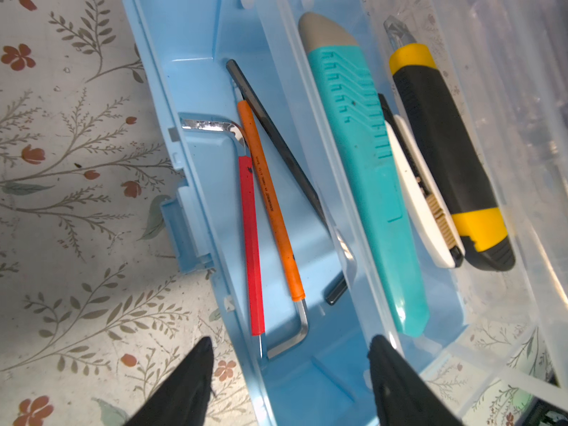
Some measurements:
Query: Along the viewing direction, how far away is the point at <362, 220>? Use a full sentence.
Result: Relative to the camera, the point at <362, 220> sits at a depth of 4.6 in.
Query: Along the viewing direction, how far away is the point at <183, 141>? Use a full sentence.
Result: Relative to the camera, the point at <183, 141> sits at a depth of 4.6 in.
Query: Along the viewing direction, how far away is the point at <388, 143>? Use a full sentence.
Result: Relative to the camera, the point at <388, 143> sits at a depth of 4.8 in.
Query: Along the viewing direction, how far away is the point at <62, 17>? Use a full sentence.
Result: Relative to the camera, the point at <62, 17> sits at a depth of 6.7 in.
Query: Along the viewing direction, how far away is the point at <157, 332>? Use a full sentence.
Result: Relative to the camera, the point at <157, 332> sits at a depth of 6.5 in.
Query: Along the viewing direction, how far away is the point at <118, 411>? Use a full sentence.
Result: Relative to the camera, the point at <118, 411> sits at a depth of 6.0 in.
